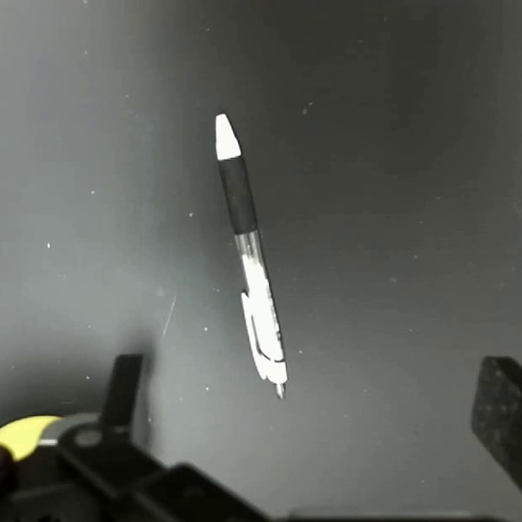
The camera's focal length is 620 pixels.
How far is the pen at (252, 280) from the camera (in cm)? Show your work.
True size ≈ 14.0 cm
Opposite edges: (218, 114), (276, 394)
Size in pixels = √((276 − 218)² + (394 − 114)²) = 286 px
Depth = focal length × true size / size in pixels = 620 × 14.0 / 286 = 30.3 cm
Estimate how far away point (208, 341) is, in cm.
30.9
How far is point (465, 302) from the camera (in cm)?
30.4
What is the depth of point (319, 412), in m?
0.319
